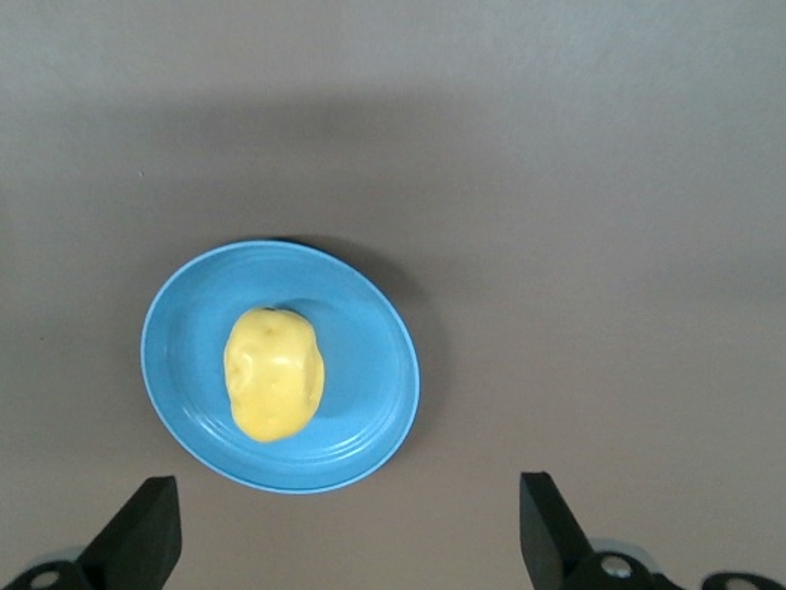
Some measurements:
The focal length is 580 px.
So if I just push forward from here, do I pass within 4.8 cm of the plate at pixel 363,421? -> no
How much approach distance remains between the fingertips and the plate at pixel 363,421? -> 10.3 in ahead.
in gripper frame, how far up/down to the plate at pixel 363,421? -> Go 3.2 in down.
